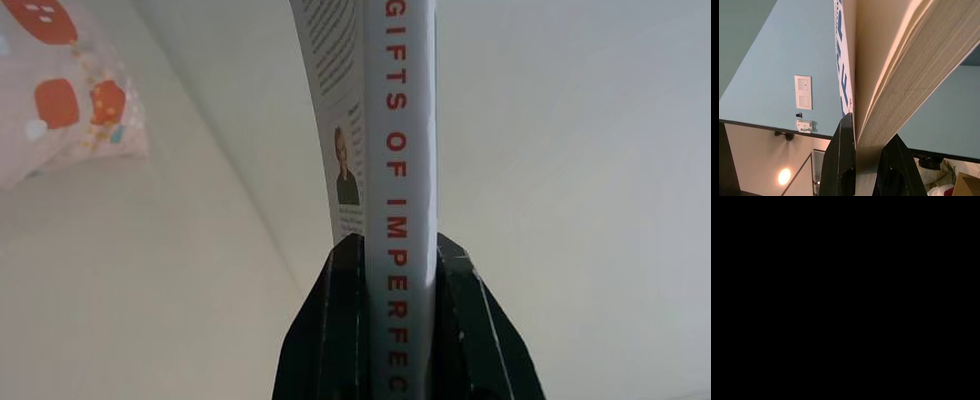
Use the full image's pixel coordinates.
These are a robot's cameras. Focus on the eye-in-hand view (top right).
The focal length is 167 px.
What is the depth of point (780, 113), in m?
0.810
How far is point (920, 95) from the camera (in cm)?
5.7
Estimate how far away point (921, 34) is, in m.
0.048
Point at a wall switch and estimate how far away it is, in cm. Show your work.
Location: (803, 92)
Opposite edges: (803, 76), (803, 109)
Span in the image = 109 - 76 = 33 px
Actual span ≈ 15.2 cm
Distance from the camera = focal length * actual span / span in the image = 167 * 15.2 / 33 = 76.9 cm
